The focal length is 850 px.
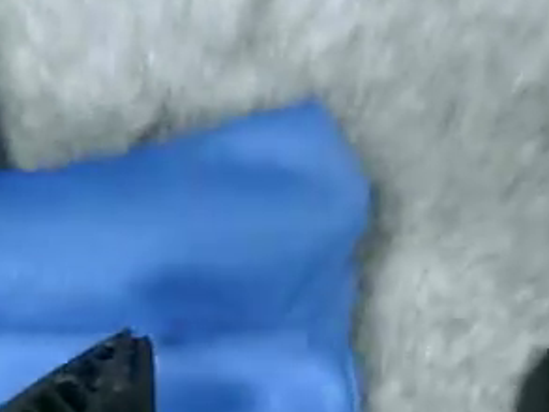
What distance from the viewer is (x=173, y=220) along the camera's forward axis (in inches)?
5.37

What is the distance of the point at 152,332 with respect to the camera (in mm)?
147

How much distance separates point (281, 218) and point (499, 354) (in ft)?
0.162

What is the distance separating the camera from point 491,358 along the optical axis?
0.155m

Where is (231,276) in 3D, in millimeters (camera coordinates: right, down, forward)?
(-7, 12, 141)

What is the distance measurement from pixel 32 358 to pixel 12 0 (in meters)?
0.061

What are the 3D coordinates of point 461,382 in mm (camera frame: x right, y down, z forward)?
(34, 32, 157)

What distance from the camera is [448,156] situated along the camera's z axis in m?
0.142

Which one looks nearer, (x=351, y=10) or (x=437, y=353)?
(x=351, y=10)

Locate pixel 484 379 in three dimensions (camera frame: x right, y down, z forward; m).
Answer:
(0.038, 0.032, 0.157)

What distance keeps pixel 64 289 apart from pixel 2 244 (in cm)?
1.3

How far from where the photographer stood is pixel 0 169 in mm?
142

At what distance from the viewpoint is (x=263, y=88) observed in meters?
0.137

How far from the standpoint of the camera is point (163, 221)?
0.136 metres

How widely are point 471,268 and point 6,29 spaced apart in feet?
0.284

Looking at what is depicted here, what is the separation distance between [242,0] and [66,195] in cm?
4.2

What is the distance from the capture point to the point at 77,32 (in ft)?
0.438

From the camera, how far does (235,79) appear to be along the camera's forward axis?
137 millimetres

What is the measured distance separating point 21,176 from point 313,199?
4.8cm
